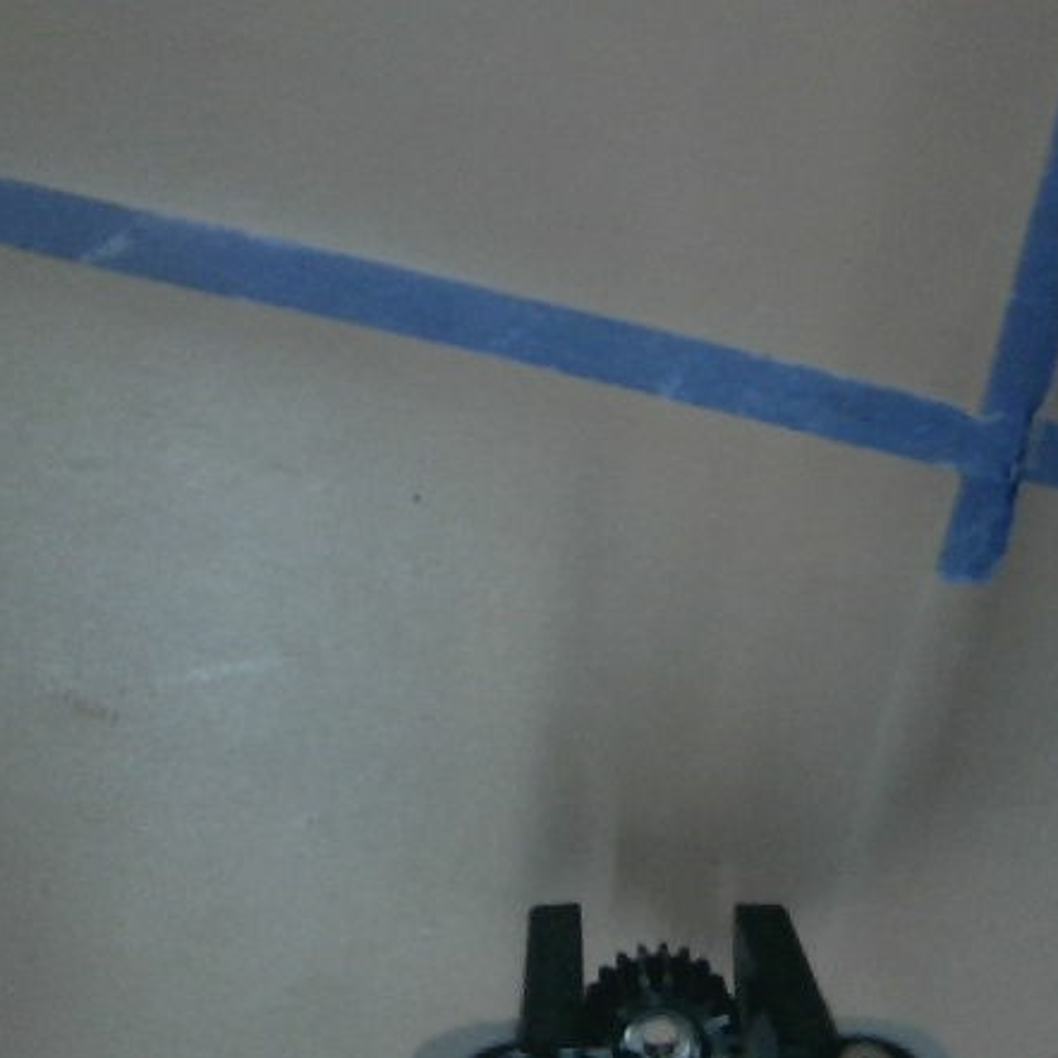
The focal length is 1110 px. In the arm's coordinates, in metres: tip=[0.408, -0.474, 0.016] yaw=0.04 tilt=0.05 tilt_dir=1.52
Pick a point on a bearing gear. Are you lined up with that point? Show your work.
Bearing gear: pixel (657, 1006)
Spot straight below the gripper: (658, 982)
Gap right in the image ≈ -0.002 m
Gap up in the image ≈ 0.002 m
Image right, in the arm's axes = (cos(yaw), sin(yaw)) = (cos(0.04), sin(0.04)) = (0.999, 0.040)
Image up, in the arm's axes = (-sin(yaw), cos(yaw)) = (-0.040, 0.999)
Move = gap right × image right + gap up × image up = -0.002 × (0.999, 0.040) + 0.002 × (-0.040, 0.999) = (-0.002, 0.002) m
Target = tip + move = (0.408, -0.474) + (-0.002, 0.002) = (0.406, -0.472) m
Distance to move = √((-0.002)² + 0.002²) = 0.003 m
Lined up (within 0.02 m)? 0.003 < 0.02, so yes
